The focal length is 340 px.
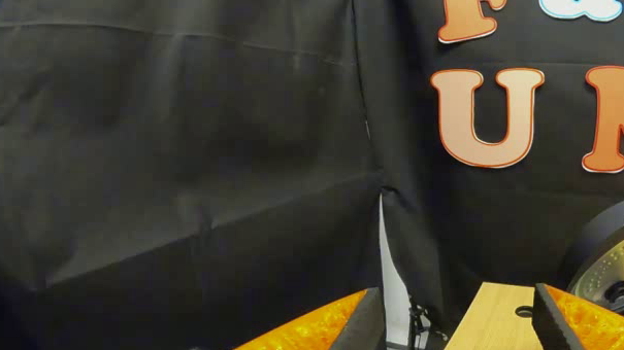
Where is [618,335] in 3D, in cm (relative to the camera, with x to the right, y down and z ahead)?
(9.6, 7.1, 6.5)

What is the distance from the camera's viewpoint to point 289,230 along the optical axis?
2.523 ft

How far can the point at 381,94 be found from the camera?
990 mm

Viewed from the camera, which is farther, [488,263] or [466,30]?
[488,263]

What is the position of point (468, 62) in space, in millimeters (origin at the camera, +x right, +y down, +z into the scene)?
(407, -355, 773)

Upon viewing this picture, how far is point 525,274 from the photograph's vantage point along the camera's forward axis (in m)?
0.759

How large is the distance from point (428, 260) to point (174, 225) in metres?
0.852

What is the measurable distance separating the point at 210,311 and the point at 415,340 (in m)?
0.951

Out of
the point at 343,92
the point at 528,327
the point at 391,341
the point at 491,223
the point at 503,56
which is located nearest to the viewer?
the point at 528,327

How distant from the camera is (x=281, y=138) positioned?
2.547ft

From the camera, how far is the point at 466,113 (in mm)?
810

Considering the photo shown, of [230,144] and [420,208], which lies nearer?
[230,144]

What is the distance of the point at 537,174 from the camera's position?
0.688 meters

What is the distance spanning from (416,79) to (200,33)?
2.125 feet

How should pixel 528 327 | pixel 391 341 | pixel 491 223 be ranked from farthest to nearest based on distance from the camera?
pixel 391 341
pixel 491 223
pixel 528 327

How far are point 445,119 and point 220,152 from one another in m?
0.616

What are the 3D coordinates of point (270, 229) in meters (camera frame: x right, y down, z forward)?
(-0.098, 0.133, 0.729)

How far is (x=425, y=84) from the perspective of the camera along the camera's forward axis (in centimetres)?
90.3

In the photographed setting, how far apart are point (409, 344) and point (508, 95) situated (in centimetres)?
116.1

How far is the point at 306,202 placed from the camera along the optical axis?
2.682 feet

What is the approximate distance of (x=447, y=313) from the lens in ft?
3.544

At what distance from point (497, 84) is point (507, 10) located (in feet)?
0.810

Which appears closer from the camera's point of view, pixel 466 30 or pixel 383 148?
pixel 466 30
